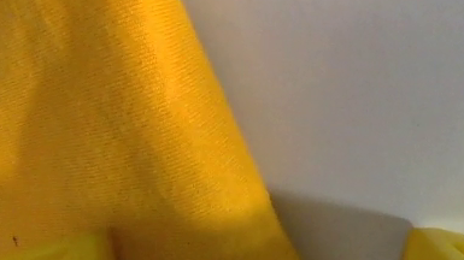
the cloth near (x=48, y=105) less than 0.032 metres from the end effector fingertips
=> no
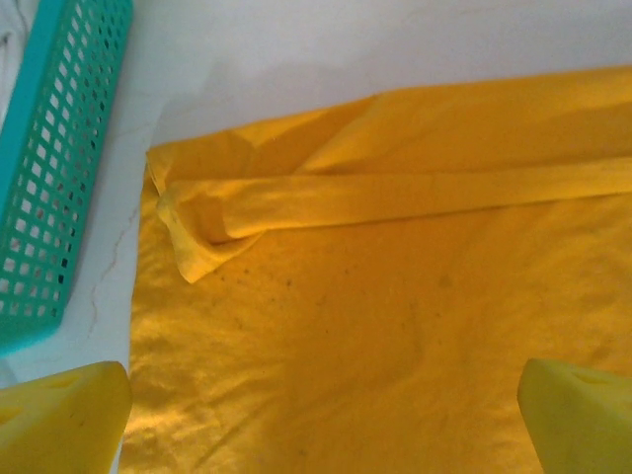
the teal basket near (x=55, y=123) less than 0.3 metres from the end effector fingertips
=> yes
